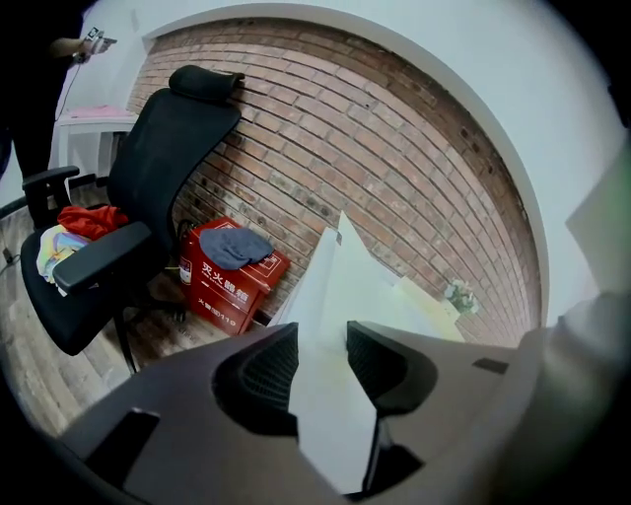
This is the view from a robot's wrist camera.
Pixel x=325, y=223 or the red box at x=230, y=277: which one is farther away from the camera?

Pixel x=325, y=223

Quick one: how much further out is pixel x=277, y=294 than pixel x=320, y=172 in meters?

0.247m

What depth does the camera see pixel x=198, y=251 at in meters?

0.454m

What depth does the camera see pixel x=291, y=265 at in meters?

0.658m

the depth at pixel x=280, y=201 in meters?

0.554m

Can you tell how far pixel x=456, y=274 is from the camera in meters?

0.561m

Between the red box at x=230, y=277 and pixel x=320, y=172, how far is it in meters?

0.492m

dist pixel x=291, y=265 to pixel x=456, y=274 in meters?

0.795m

